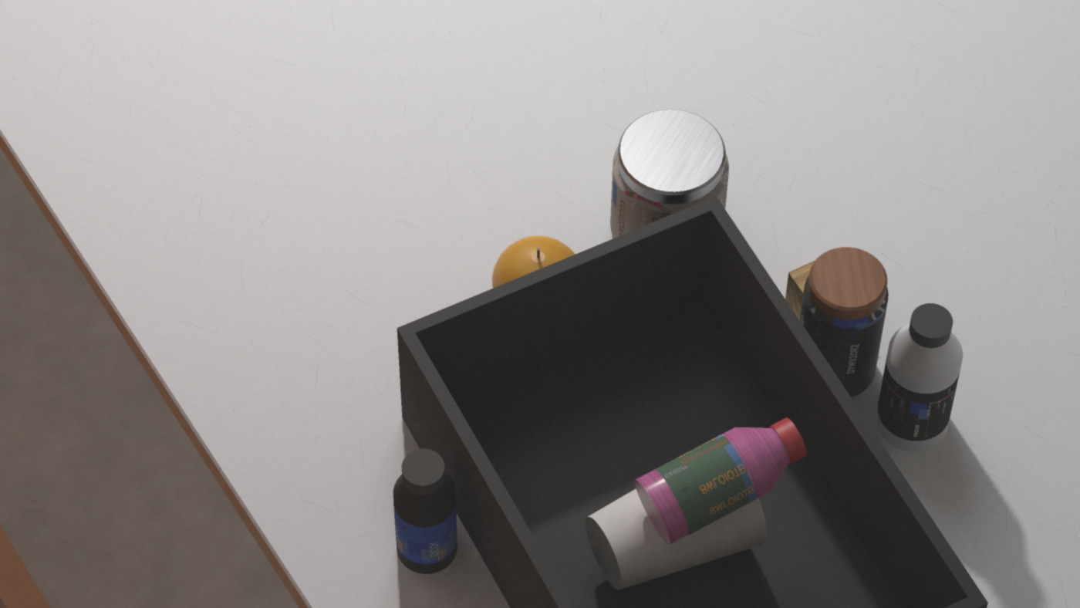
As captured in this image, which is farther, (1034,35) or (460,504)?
(1034,35)

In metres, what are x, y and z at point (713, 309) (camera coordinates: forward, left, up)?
(2.330, -0.132, -0.004)

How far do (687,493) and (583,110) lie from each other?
452 mm

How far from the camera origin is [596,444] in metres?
2.272

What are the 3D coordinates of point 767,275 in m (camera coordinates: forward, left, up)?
(2.216, -0.165, 0.020)

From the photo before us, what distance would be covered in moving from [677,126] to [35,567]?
0.944 m

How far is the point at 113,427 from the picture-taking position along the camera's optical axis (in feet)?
9.962

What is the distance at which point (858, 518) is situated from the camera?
221.1cm

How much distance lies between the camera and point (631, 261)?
7.385 feet

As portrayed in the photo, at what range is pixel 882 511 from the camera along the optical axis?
216.0 centimetres

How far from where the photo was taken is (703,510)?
6.929 feet

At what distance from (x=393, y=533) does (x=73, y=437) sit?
873 mm

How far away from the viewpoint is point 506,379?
2.297 meters

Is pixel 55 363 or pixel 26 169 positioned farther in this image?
pixel 55 363

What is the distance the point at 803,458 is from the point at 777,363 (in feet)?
0.252

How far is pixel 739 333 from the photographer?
2.297 metres

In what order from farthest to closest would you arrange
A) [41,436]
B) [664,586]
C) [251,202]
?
[41,436] > [251,202] > [664,586]

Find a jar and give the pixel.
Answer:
[847,313]
